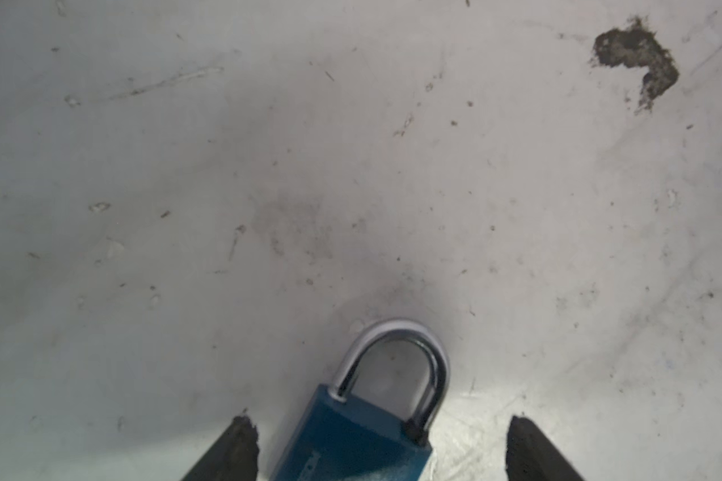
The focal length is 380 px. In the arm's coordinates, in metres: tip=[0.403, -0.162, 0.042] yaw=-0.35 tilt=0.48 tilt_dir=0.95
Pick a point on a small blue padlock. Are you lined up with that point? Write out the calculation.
Small blue padlock: at (357, 454)
Where the gripper would land: (377, 422)
Offset right in the image ≈ -0.006 m
Offset up in the image ≈ -0.007 m
Image right, in the arm's axes = (cos(yaw), sin(yaw)) = (cos(-0.35), sin(-0.35)) = (0.939, -0.343)
Image up, in the arm's axes = (-sin(yaw), cos(yaw)) = (0.343, 0.939)
Move = offset right × image right + offset up × image up = -0.006 × (0.939, -0.343) + (-0.007) × (0.343, 0.939) = (-0.008, -0.005) m
New position = tip + move = (0.403, -0.162) + (-0.008, -0.005) = (0.395, -0.167) m
Length of the move = √((-0.008)² + (-0.005)²) = 0.009 m
Lined up (within 0.02 m)? 0.009 < 0.02, so yes
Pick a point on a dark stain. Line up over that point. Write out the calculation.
Dark stain: at (629, 48)
Where the gripper would land: (377, 422)
Offset right in the image ≈ 0.083 m
Offset up in the image ≈ 0.104 m
Image right, in the arm's axes = (cos(yaw), sin(yaw)) = (cos(-0.35), sin(-0.35)) = (0.939, -0.343)
Image up, in the arm's axes = (-sin(yaw), cos(yaw)) = (0.343, 0.939)
Move = offset right × image right + offset up × image up = 0.083 × (0.939, -0.343) + 0.104 × (0.343, 0.939) = (0.114, 0.069) m
New position = tip + move = (0.403, -0.162) + (0.114, 0.069) = (0.517, -0.093) m
Length of the move = √(0.114² + 0.069²) = 0.133 m
Lined up to begin with (within 0.02 m)? 0.133 ≥ 0.02, so no
